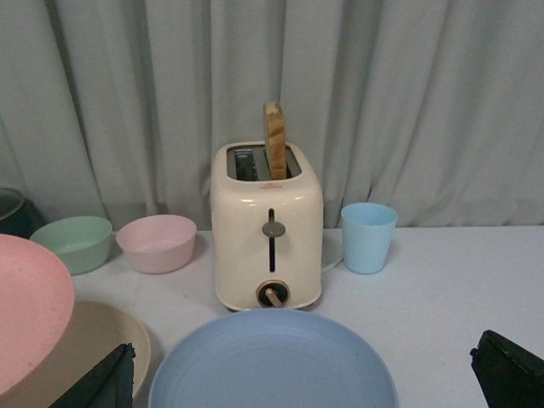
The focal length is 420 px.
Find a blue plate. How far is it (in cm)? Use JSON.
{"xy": [275, 402], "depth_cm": 39.7}
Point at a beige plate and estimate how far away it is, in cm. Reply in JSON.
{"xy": [100, 326], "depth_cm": 49.0}
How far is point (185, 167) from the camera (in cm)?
63.0
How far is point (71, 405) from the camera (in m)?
0.075
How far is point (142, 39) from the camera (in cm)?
54.5
